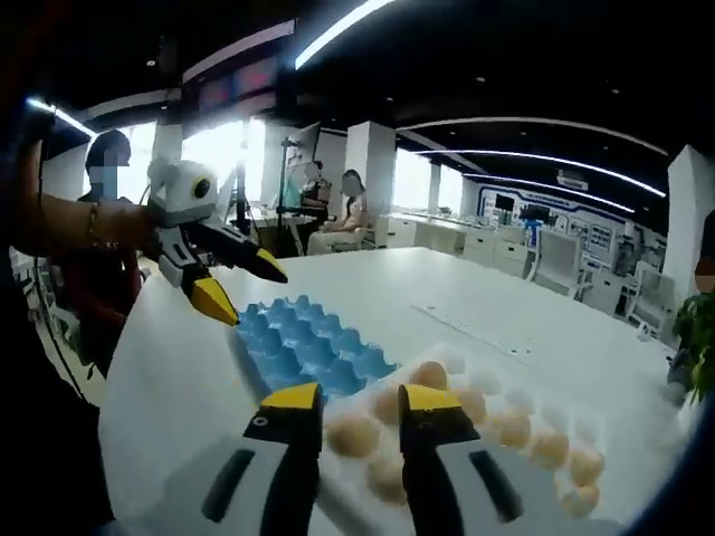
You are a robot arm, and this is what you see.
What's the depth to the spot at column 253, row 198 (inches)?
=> roughly 157 in
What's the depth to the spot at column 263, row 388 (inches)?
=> roughly 9 in
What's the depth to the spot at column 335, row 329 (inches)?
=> roughly 13 in
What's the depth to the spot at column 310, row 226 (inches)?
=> roughly 95 in
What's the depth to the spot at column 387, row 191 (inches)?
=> roughly 187 in
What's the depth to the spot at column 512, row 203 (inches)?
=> roughly 193 in
